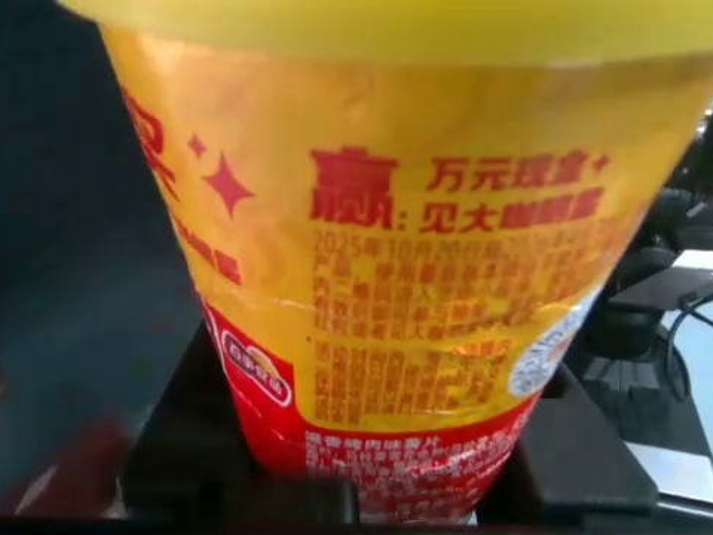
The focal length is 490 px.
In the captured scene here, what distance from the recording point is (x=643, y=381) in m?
0.557

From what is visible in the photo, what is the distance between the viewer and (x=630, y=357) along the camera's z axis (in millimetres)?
566

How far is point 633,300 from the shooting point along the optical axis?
0.511 metres

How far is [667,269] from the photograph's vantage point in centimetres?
47.8

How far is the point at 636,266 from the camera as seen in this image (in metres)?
0.496

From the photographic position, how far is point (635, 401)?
0.543 meters

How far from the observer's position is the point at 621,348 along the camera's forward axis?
55.7 cm
